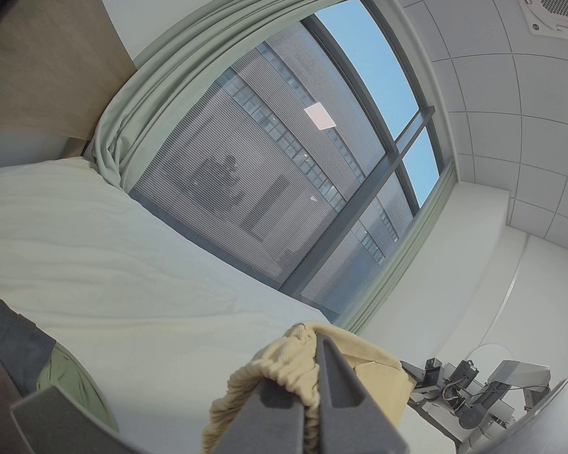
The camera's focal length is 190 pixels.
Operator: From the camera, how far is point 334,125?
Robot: around 129.0 cm
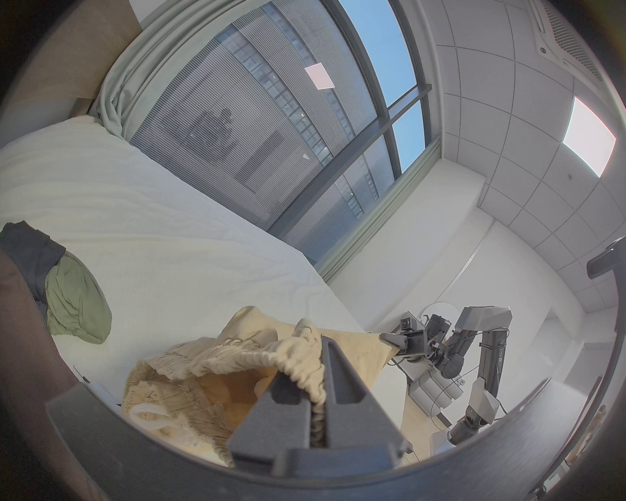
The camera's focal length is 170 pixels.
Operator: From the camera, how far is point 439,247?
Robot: around 192.1 cm
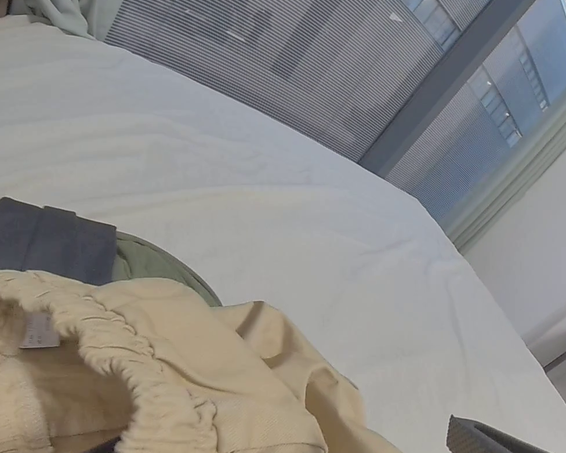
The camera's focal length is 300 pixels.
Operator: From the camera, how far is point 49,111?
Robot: around 37.8 cm
